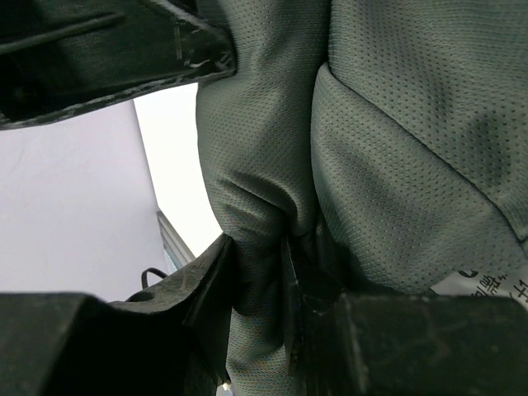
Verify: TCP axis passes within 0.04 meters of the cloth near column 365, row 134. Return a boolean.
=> false
